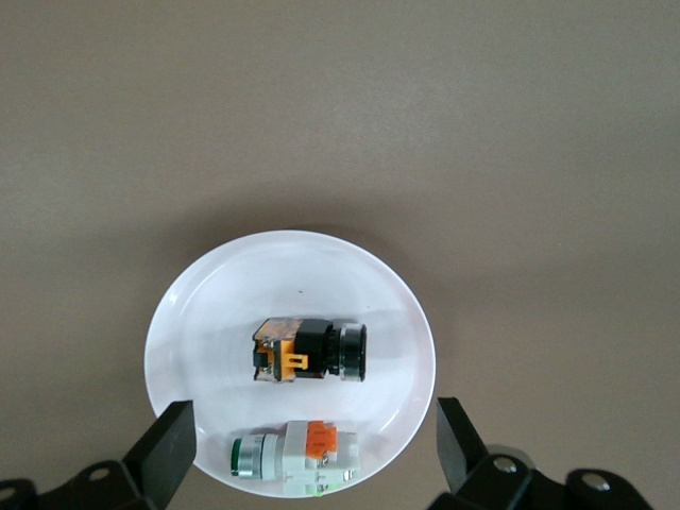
Prompt: I need to line up with the switch at (308, 351). How far sideways, in centimetres?
Response: 0.8 cm left

Prompt: Teleop check — nudging the hand 3 cm forward, would it still be short of the switch at (308, 351)? Reply YES or NO.
Response: YES

